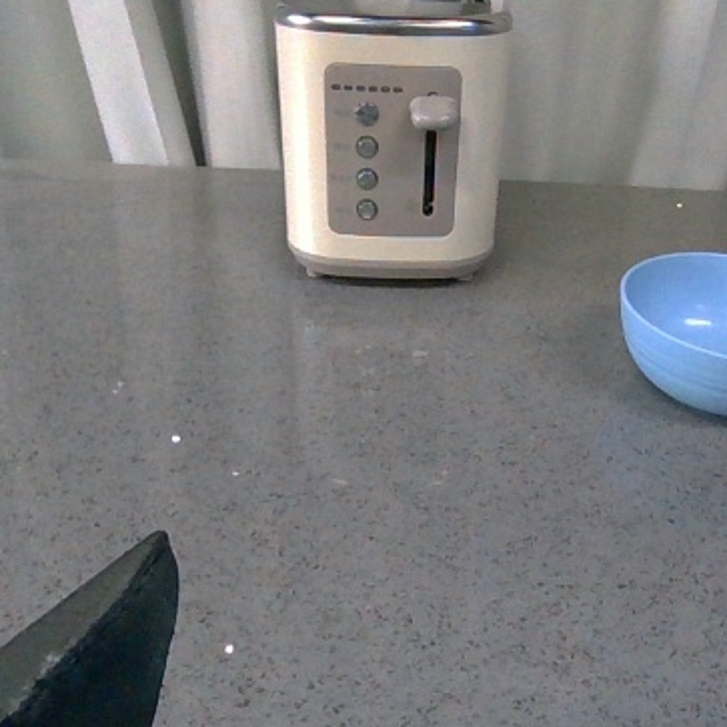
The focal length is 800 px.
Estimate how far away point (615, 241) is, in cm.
67.3
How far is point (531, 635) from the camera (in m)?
0.32
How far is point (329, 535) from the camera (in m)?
0.36
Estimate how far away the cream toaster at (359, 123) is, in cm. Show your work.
Real span ≈ 14.3 cm
Endpoints: (281, 121), (501, 129)
Span in pixels = √((501 − 281)² + (129 − 121)²) = 220 px
Distance from the camera = focal length × real span / span in pixels = 800 × 14.3 / 220 = 52.0 cm
